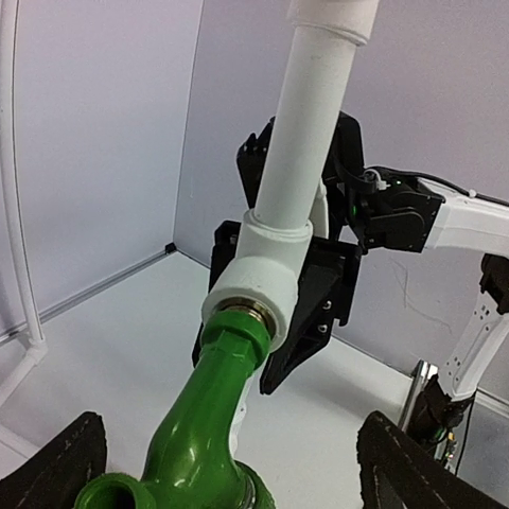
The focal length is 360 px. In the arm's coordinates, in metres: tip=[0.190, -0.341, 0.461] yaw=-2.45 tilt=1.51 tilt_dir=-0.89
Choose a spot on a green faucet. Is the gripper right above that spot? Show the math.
Green faucet: pixel (207, 413)
Going straight down, the gripper lands at: (231, 446)
Gap right in the picture ≈ -0.009 m
Gap up in the picture ≈ 0.008 m
Picture right, in the arm's axes = (cos(yaw), sin(yaw)) = (cos(-2.45), sin(-2.45)) = (-0.770, -0.638)
Picture up, in the arm's axes = (-sin(yaw), cos(yaw)) = (0.638, -0.770)
Move = gap right × picture right + gap up × picture up = -0.009 × (-0.770, -0.638) + 0.008 × (0.638, -0.770) = (0.012, 0.000) m
Target = tip + move = (0.190, -0.341) + (0.012, 0.000) = (0.202, -0.341) m
Length of the move = √(0.012² + 0.000²) = 0.012 m
Lined up (within 0.02 m)? 0.012 < 0.02, so yes
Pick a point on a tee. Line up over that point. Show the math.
Tee: pixel (260, 279)
Going straight down, the gripper lands at: (231, 446)
Gap right in the picture ≈ 0.008 m
Gap up in the picture ≈ 0.068 m
Picture right, in the arm's axes = (cos(yaw), sin(yaw)) = (cos(-2.45), sin(-2.45)) = (-0.770, -0.638)
Picture up, in the arm's axes = (-sin(yaw), cos(yaw)) = (0.638, -0.770)
Move = gap right × picture right + gap up × picture up = 0.008 × (-0.770, -0.638) + 0.068 × (0.638, -0.770) = (0.037, -0.057) m
Target = tip + move = (0.190, -0.341) + (0.037, -0.057) = (0.227, -0.398) m
Length of the move = √(0.037² + (-0.057)²) = 0.068 m
Lined up already (within 0.02 m)? 0.068 ≥ 0.02, so no
